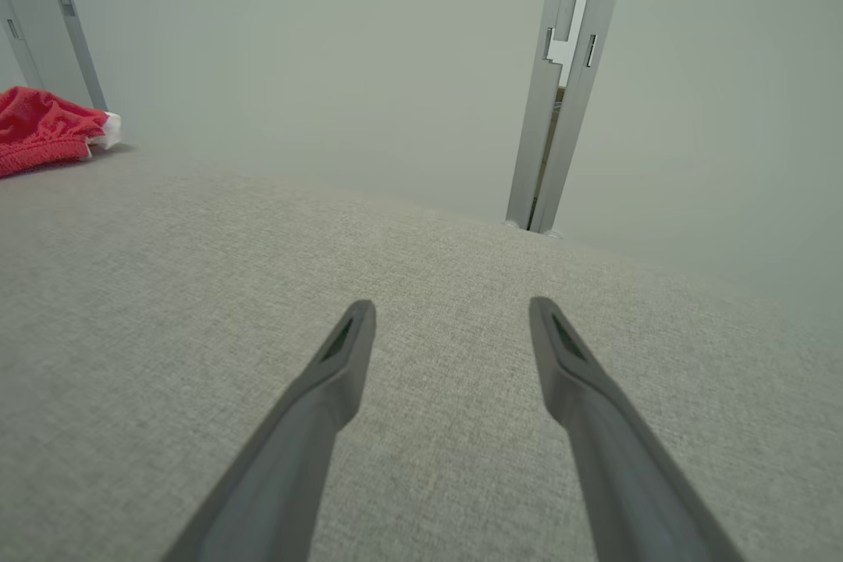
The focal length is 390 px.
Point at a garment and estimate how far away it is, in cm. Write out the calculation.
Location: (12, 129)
Endpoints: (23, 87), (32, 169)
Size in the image = √((32 - 23)² + (169 - 87)²) = 82 px
Actual size ≈ 7.0 cm
Depth = focal length · actual size / size in the image = 390 · 7.0 / 82 = 33.3 cm
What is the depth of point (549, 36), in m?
0.484
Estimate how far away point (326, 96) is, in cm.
64.7
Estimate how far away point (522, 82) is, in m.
0.521
